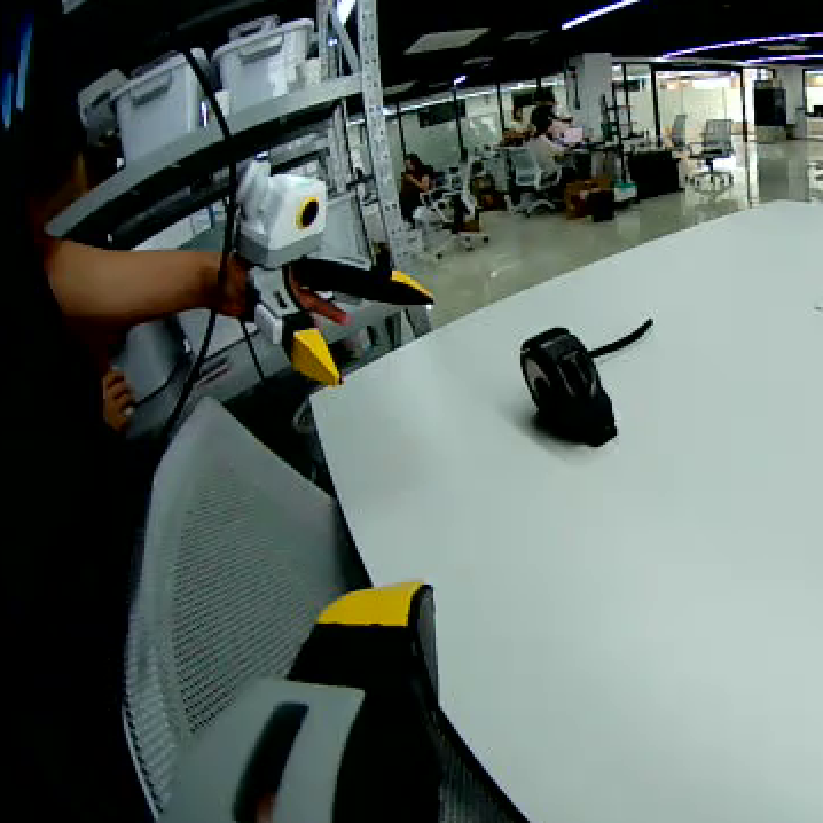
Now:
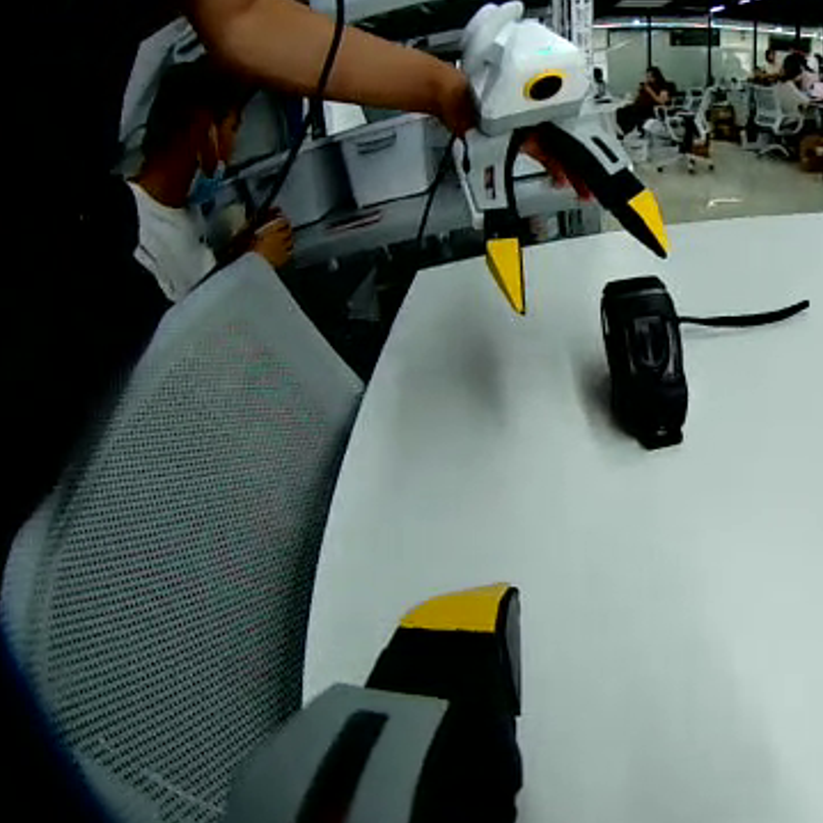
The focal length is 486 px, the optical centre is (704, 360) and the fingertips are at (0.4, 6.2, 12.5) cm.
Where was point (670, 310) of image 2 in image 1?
[580, 345]
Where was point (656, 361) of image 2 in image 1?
[587, 380]
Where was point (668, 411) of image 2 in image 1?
[604, 415]
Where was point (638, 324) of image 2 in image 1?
[567, 359]
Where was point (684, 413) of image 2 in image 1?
[612, 415]
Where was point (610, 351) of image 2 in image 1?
[538, 391]
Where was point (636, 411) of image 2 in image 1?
[579, 423]
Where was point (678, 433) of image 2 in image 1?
[614, 429]
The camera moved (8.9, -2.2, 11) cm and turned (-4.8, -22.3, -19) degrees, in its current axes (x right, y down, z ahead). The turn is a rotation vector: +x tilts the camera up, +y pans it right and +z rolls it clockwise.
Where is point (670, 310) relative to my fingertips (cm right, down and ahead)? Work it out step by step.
Match in image 1: (580, 345)
Lens distortion: small
Without the rotation = (580, 345) rotated by (4.8, 22.3, 19) degrees = (787, 297)
Parallax in x = 787 - 670 = 117 px
Pixels from centre = 787 - 704 = 83 px
Depth = (focal length * move right - pixels from centre * move ahead) / parallax = (486 * 8.9 - 83 * 11) / 117 = (4325.4 - 913) / 117 = 3412.4 / 117 = 29.2 cm
Right of the camera = (x - centre x) * depth / focal length = (670 - 704) * 29.2 / 486 = -2.0 cm
Down from the camera = (y - centre y) * depth / focal length = (310 - 360) * 29.2 / 486 = -3.0 cm
From the fingertips = (right, down, depth) - fingertips = (-2.0, -3.0, 29.2) - (0.4, 6.2, 12.5) = (-2.4, -9.2, 16.7) cm
Would the fingertips close on that exact spot? no
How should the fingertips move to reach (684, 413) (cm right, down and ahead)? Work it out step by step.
Match in image 1: (612, 415)
Lens distortion: small
Without the rotation = (612, 415) rotated by (4.8, 22.3, 19) degrees = (794, 373)
Parallax in x = 794 - 684 = 110 px
Pixels from centre = 794 - 704 = 90 px
Depth = (focal length * move right - pixels from centre * move ahead) / parallax = (486 * 8.9 - 90 * 11) / 110 = (4325.4 - 990) / 110 = 3335.4 / 110 = 30.3 cm
Right of the camera = (x - centre x) * depth / focal length = (684 - 704) * 30.3 / 486 = -1.2 cm
Down from the camera = (y - centre y) * depth / focal length = (413 - 360) * 30.3 / 486 = 3.3 cm
From the fingertips = (right, down, depth) - fingertips = (-1.2, 3.3, 30.3) - (0.4, 6.2, 12.5) = (-1.6, -2.9, 17.8) cm
Would the fingertips close on that exact spot? no
